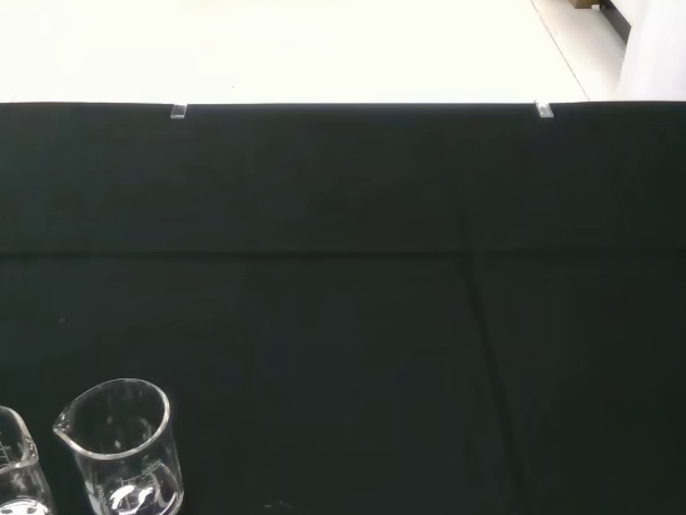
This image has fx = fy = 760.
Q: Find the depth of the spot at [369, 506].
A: Approximately 56.6 cm
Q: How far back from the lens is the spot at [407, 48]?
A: Approximately 245.8 cm
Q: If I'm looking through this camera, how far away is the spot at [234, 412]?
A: Approximately 63.4 cm
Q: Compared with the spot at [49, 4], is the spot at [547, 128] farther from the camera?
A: No
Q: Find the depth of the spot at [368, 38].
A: Approximately 250.8 cm
